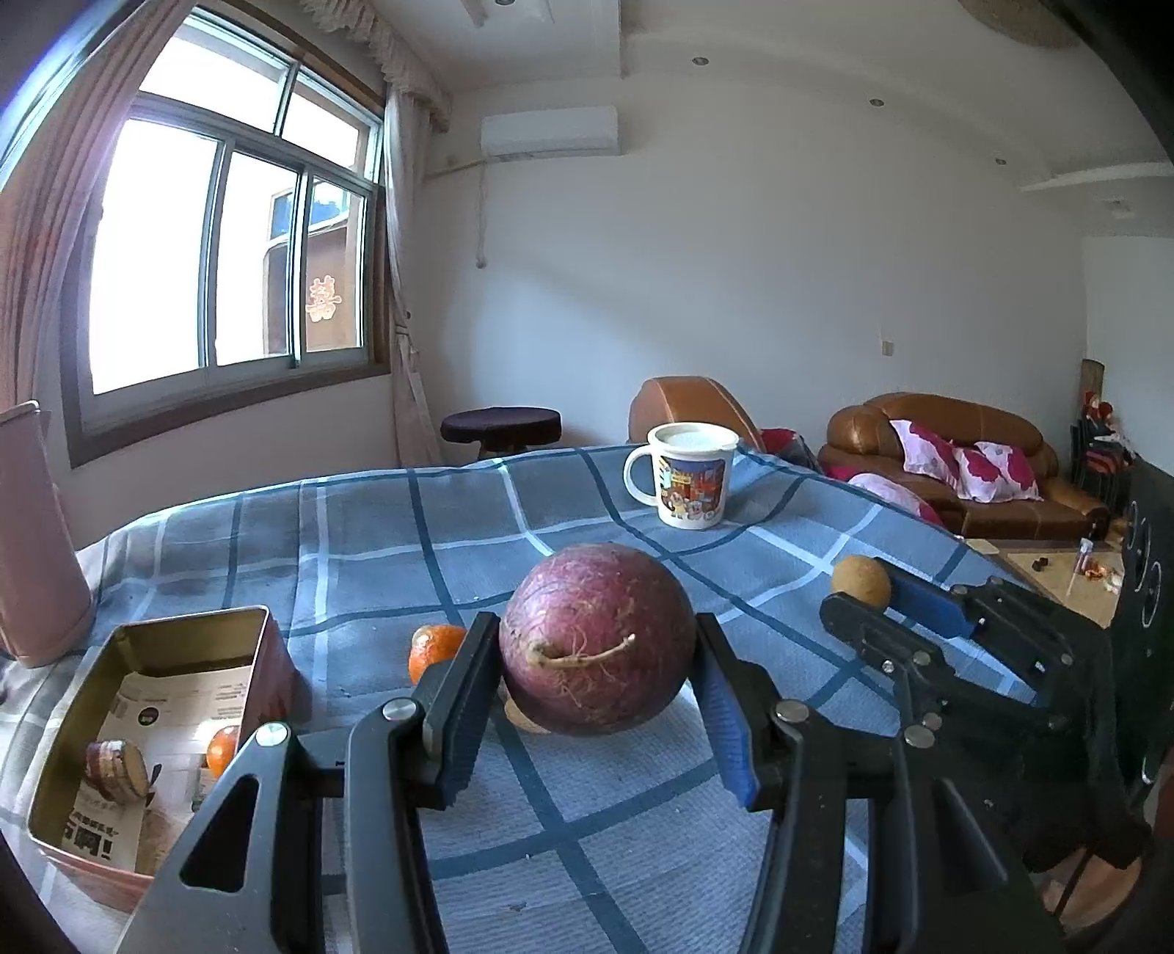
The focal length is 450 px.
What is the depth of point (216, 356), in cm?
106.8
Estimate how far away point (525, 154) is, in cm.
203.8
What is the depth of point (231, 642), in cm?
22.2
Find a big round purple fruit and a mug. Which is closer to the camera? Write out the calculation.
Big round purple fruit: pixel (596, 637), depth ≈ 8.9 cm
Mug: pixel (690, 455), depth ≈ 43.9 cm
Depths: 8.9 < 43.9
Closer to the camera: big round purple fruit
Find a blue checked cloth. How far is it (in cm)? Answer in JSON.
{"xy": [617, 842], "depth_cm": 15.4}
